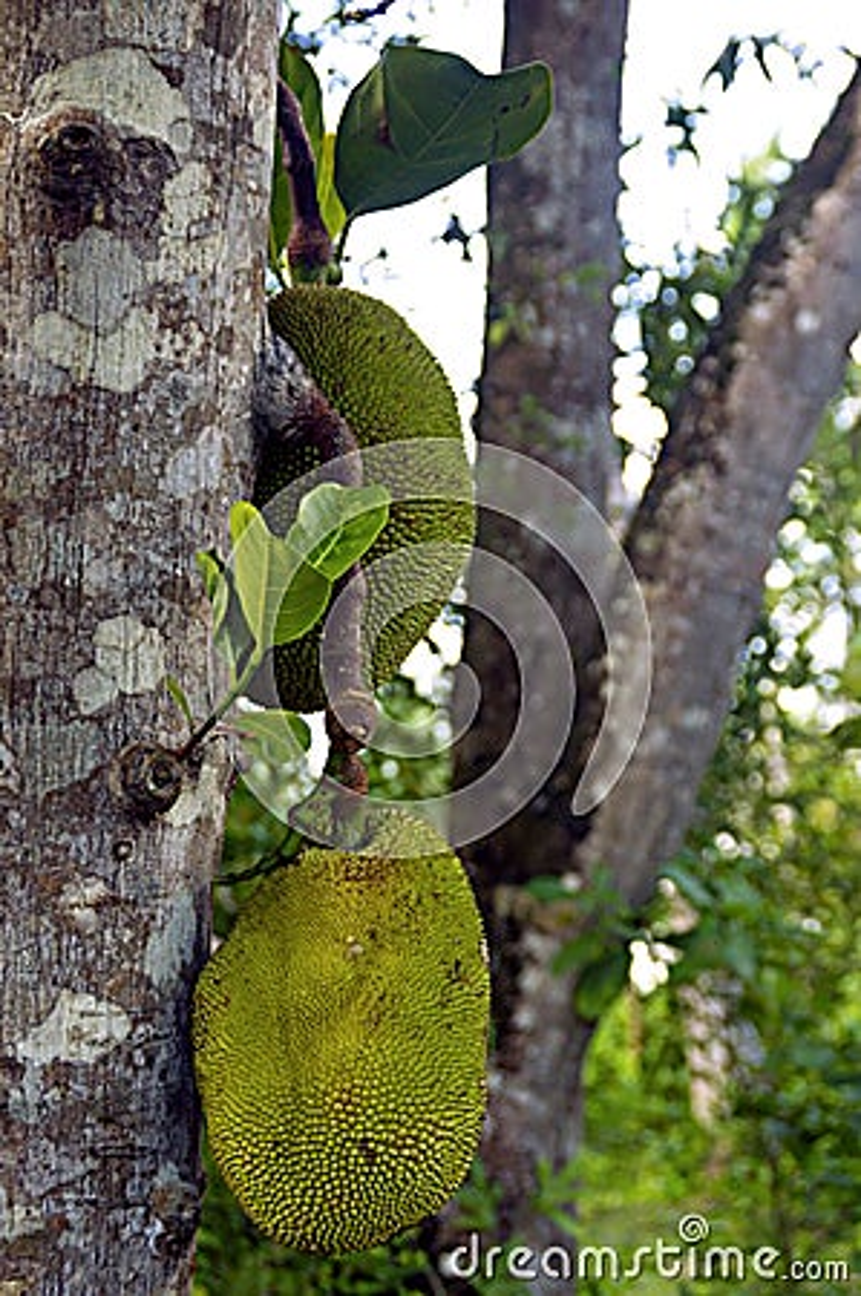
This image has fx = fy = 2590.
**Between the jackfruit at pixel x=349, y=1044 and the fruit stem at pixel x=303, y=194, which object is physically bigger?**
The jackfruit.

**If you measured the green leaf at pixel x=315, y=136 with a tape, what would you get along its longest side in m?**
Approximately 0.18 m.

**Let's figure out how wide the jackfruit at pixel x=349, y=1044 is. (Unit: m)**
Approximately 0.20 m.

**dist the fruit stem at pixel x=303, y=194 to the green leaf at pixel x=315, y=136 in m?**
Approximately 0.17 m.

